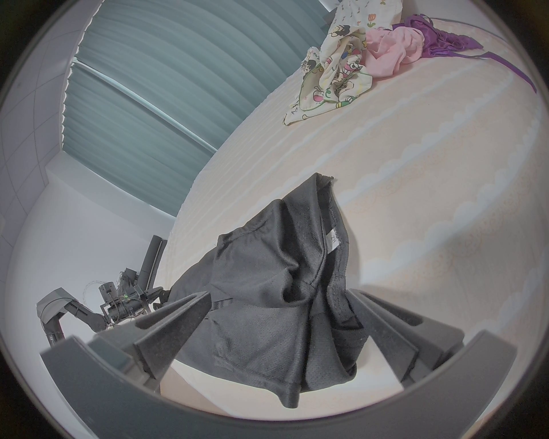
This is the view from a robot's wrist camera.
Question: Which would the camera see as farther away: the surface at x=298, y=226 or the surface at x=272, y=319?
Answer: surface at x=298, y=226

Question: Which of these two is further from the camera: the surface at x=246, y=278, the surface at x=214, y=235?
Answer: surface at x=214, y=235

Question: Which one is more in the foreground, the surface at x=147, y=221 or the surface at x=282, y=331?
Answer: surface at x=282, y=331

Question: Give me the depth of the surface at x=150, y=148. Measure in centimetres.
Answer: 135.3

